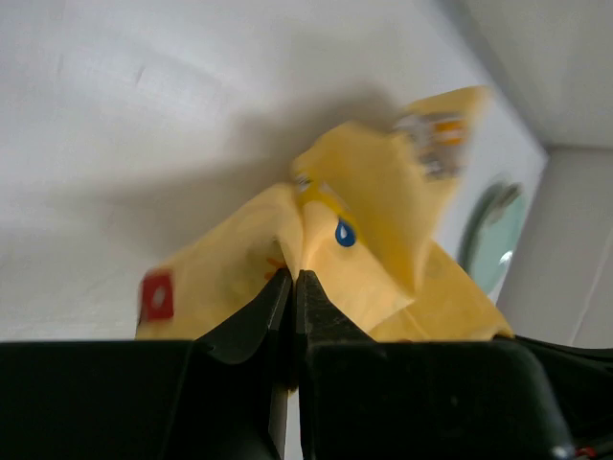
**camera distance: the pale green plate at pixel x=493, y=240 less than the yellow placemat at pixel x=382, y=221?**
Nope

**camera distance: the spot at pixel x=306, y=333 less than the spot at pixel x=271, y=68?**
Yep

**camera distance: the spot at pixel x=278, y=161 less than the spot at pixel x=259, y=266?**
Nope

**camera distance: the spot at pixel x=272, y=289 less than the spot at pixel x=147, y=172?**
Yep

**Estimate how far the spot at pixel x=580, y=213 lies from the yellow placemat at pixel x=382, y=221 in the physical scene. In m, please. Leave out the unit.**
0.73

